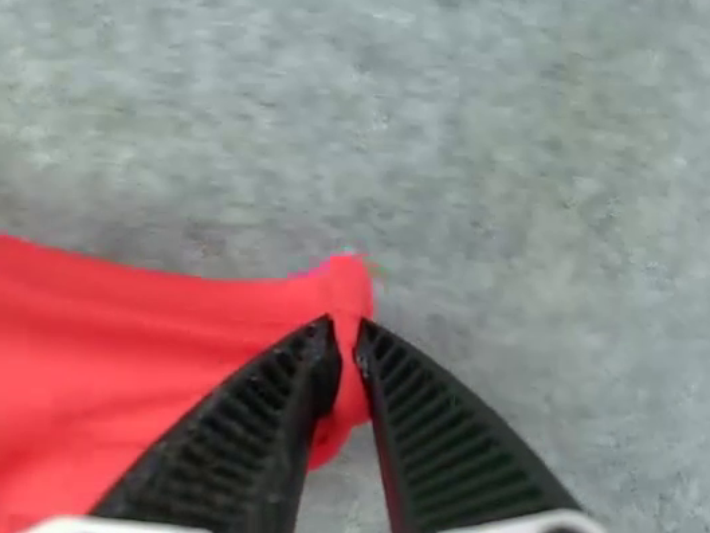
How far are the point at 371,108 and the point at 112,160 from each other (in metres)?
0.07

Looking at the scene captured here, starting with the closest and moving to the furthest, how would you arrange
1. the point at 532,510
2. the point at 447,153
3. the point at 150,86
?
the point at 532,510, the point at 150,86, the point at 447,153

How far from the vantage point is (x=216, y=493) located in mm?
87

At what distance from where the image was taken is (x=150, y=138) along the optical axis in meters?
0.17

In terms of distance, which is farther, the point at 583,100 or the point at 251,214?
the point at 583,100

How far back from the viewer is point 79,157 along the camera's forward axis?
167 millimetres

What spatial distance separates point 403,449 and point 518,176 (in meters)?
0.12

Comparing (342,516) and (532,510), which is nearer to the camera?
(532,510)

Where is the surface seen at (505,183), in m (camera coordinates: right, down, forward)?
(0.048, -0.027, 0.195)

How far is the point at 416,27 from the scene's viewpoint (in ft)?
0.61

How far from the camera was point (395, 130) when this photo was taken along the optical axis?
0.610ft

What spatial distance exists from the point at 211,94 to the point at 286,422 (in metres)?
0.11

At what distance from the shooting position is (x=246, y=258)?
0.585ft

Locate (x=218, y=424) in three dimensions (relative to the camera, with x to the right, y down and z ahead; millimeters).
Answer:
(-22, 25, 98)

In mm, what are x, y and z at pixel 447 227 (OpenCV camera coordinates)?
(29, -12, 192)

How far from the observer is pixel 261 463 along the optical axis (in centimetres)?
9.3

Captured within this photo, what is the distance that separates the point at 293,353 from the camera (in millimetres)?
121

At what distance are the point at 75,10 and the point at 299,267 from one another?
0.09 metres

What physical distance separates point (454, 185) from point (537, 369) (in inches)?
2.67

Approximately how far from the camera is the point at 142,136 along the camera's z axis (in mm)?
170

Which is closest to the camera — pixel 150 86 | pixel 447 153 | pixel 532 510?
pixel 532 510

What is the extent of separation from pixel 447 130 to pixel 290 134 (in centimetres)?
4.9
